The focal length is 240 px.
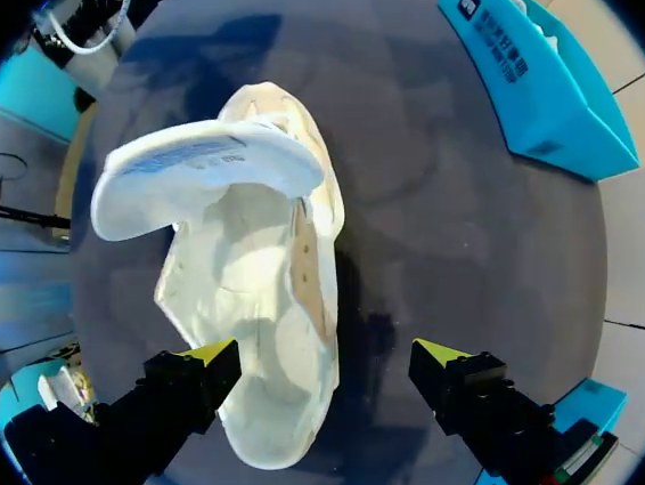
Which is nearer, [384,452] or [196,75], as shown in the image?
[384,452]

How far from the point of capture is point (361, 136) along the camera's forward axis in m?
0.22

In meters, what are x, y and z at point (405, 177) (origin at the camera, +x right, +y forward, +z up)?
(0.080, 0.220, 0.064)

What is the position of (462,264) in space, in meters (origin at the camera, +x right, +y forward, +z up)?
(0.141, 0.213, -0.020)

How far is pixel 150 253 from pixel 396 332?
267 mm

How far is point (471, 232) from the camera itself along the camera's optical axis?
0.706 ft

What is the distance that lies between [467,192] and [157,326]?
1.204 ft

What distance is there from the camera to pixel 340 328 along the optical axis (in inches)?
8.22

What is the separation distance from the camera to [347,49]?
235mm

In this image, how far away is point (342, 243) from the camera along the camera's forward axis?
215 millimetres

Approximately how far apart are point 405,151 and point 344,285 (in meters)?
0.15

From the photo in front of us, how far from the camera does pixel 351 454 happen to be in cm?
19.5

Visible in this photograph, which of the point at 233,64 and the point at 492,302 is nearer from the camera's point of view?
the point at 492,302

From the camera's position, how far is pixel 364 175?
8.66 inches

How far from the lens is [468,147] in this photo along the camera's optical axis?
0.733 feet

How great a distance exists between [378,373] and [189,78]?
1.397 feet
